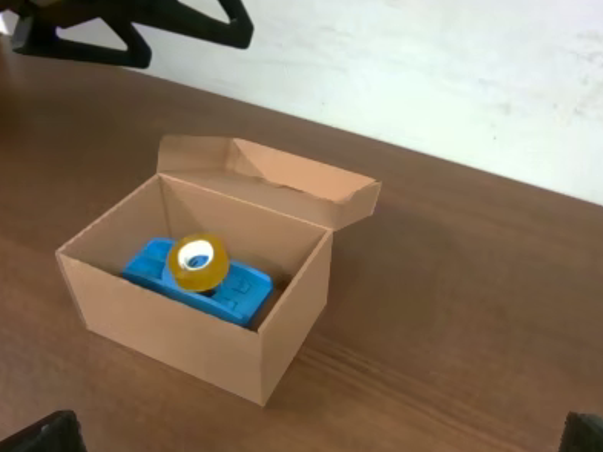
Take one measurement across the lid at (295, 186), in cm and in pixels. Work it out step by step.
True span: about 23.5 cm
Edge pixels: (162, 144), (371, 210)
Span in the image = sqrt((371 - 162)^2 + (210 - 144)^2) = 219 px
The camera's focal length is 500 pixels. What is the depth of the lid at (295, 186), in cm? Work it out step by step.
Distance = focal length * true span / span in the image = 500 * 23.5 / 219 = 53.7 cm
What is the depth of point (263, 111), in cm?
82.3
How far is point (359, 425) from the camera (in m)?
0.420
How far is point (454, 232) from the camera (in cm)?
61.9
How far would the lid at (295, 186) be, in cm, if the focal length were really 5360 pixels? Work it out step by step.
Distance = focal length * true span / span in the image = 5360 * 23.5 / 219 = 575.2 cm
